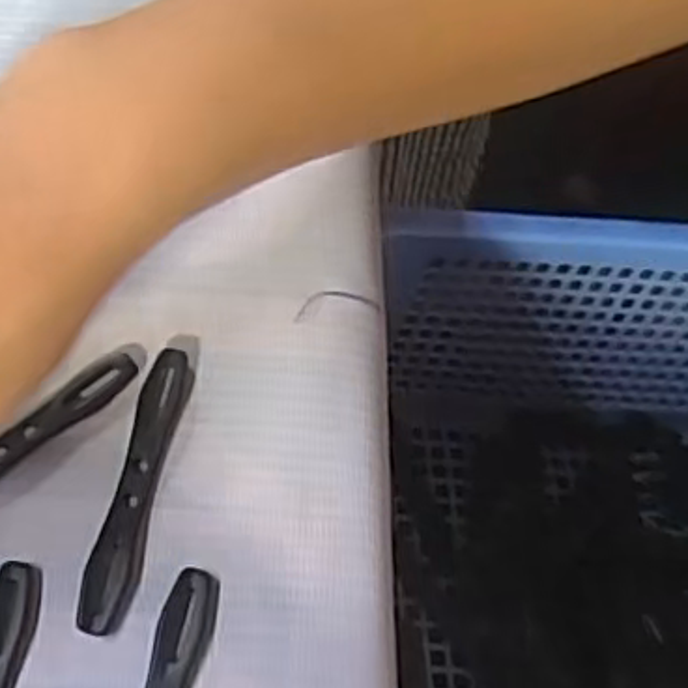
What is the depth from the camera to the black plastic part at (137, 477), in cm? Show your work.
Edge pixels: (184, 343), (93, 636)
True span parallel to the image plane ≈ 7.3 cm
Apparent span = √((184 − 93)² + (636 − 343)²) = 307 px
Focal length ≈ 1050 px
Distance from the camera = focal length × true span ÷ apparent span = 1050 × 7.3 ÷ 307 = 25.0 cm
